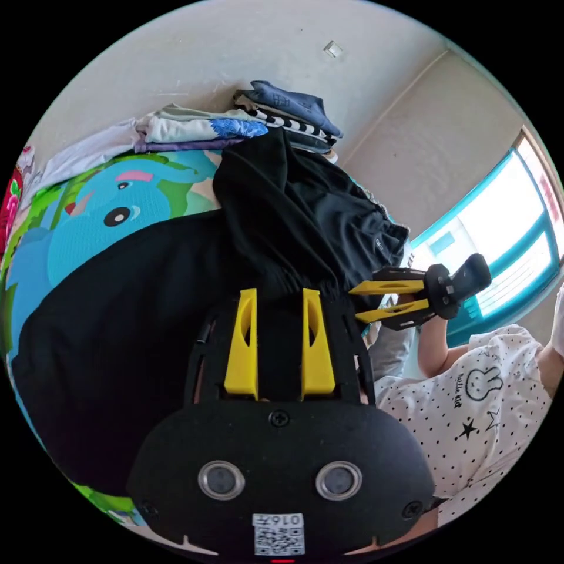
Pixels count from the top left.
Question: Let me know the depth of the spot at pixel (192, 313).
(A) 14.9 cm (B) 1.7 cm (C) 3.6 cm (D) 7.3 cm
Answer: A

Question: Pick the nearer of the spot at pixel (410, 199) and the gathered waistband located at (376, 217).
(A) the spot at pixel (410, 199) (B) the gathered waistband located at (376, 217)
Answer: B

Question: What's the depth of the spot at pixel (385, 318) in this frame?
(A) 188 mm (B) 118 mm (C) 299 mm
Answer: A

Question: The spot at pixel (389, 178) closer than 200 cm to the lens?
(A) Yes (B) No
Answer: A

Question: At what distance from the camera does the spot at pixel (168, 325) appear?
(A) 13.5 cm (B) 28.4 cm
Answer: A

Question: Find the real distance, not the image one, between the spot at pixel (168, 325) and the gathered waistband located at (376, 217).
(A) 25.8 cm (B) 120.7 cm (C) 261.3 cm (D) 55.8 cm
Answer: D

